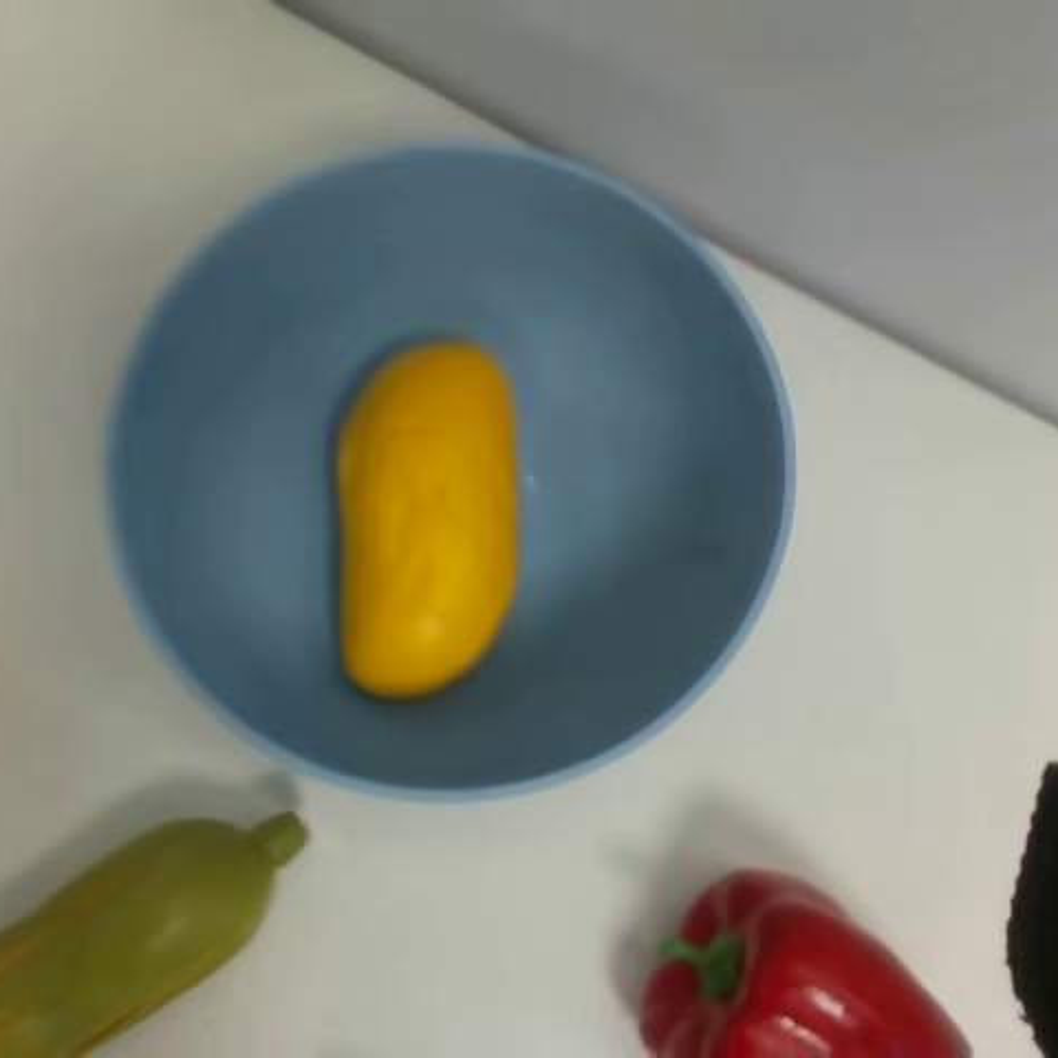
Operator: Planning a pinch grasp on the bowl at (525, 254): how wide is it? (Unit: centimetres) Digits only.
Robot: 18.7
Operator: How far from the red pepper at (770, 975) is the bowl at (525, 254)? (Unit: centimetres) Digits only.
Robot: 22.5
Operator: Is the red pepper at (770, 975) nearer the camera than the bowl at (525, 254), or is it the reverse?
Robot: red pepper
